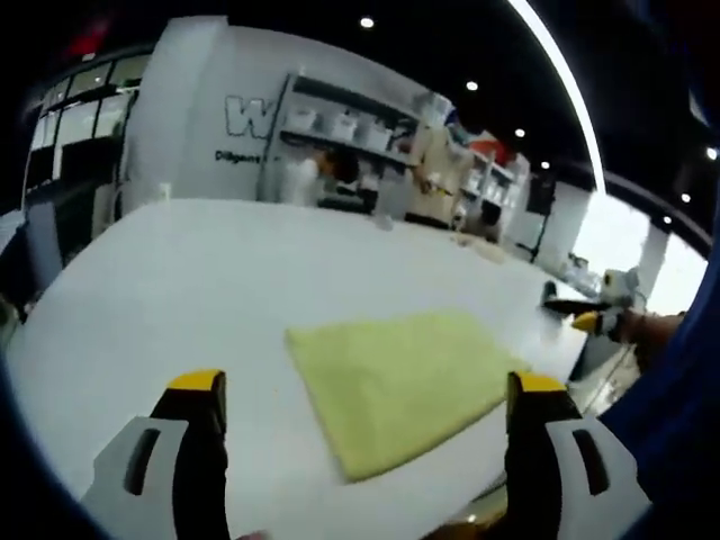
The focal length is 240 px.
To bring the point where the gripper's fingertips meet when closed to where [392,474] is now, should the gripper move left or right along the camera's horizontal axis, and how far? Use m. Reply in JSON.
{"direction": "right", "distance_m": 0.027}

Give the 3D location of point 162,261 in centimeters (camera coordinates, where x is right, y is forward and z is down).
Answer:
(-42.1, 36.2, -1.8)

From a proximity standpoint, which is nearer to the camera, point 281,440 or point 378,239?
point 281,440

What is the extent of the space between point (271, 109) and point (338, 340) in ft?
8.933

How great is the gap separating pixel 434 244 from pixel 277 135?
65.50 inches

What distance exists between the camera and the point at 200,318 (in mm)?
279

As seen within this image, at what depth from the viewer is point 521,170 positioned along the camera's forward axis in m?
4.019

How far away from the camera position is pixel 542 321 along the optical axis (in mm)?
597

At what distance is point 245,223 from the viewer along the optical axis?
0.699m

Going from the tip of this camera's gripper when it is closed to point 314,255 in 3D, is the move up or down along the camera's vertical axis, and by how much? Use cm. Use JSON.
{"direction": "up", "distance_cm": 8.7}

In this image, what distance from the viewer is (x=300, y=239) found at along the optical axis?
2.260ft

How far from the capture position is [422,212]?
5.192 ft

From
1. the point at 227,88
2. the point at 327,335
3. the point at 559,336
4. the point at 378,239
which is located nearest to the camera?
the point at 327,335

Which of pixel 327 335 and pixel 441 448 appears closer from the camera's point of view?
pixel 441 448

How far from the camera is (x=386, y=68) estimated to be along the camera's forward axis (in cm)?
227.9

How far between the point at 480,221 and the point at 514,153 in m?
3.164

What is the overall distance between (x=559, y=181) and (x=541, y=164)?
1.927 feet

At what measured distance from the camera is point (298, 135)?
201.9cm

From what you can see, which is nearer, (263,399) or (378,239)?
(263,399)

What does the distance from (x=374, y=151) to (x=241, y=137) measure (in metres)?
1.459

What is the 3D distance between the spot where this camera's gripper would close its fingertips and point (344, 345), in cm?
20.5

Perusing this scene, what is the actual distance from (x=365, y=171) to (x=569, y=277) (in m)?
3.160

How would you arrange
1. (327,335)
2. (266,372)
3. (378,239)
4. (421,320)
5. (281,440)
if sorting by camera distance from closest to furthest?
(281,440) < (266,372) < (327,335) < (421,320) < (378,239)

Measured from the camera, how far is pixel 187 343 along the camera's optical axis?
9.10 inches

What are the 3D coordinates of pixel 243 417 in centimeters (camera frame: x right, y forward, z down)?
(-12.1, 18.0, 14.5)

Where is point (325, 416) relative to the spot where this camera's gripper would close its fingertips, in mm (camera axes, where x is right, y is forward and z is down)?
(-39, 86, 100)

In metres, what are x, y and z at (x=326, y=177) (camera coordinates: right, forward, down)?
(-0.265, 1.516, -0.626)
